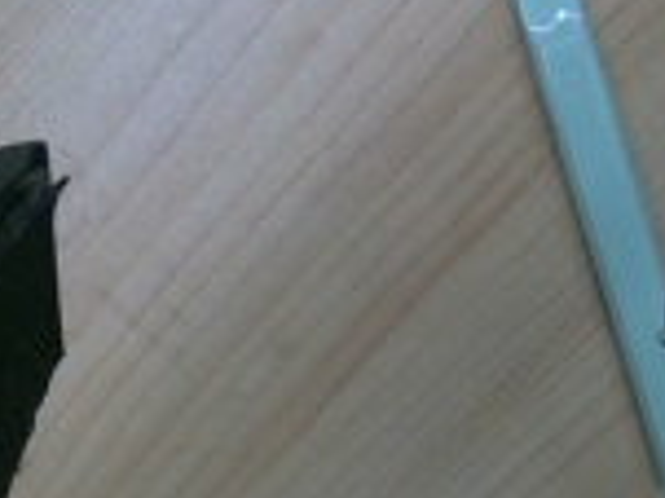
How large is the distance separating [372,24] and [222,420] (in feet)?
0.323

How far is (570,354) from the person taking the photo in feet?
0.701

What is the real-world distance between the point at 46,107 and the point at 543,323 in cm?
12.0

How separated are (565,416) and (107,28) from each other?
132 millimetres

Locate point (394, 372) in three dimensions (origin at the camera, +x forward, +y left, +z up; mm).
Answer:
(220, -13, -27)

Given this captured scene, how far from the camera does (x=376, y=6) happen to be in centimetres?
19.6

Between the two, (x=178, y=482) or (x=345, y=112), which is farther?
(x=178, y=482)

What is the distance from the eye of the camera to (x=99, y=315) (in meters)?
0.224

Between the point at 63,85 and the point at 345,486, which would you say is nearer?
the point at 63,85

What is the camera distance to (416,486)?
0.746 ft

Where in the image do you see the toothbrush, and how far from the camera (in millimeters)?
(561,37), 189 millimeters

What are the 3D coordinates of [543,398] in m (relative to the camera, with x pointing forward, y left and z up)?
(0.217, -0.046, -0.032)

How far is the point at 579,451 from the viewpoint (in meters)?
0.220

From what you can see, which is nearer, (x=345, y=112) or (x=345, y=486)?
(x=345, y=112)

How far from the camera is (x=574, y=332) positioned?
21.2 cm

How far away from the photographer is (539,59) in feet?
0.628

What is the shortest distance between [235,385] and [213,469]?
0.075ft

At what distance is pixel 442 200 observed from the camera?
0.678ft
